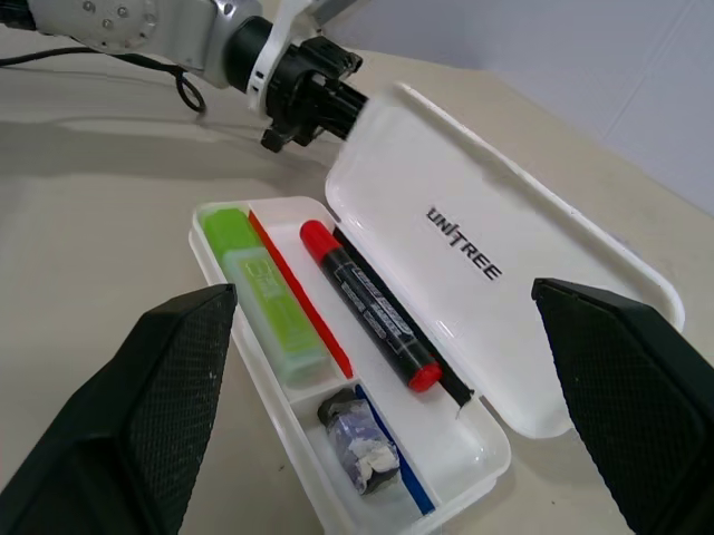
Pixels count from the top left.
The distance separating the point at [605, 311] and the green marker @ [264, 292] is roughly 7 in.
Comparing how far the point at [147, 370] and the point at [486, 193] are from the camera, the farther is the point at [486, 193].
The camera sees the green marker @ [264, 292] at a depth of 9 in.
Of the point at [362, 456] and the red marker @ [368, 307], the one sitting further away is the red marker @ [368, 307].
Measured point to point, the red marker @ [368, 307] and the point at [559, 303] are 6 in apart.
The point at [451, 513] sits 7 in from the camera.
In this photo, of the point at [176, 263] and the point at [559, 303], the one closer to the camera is the point at [559, 303].
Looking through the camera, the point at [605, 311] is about 3 in away.
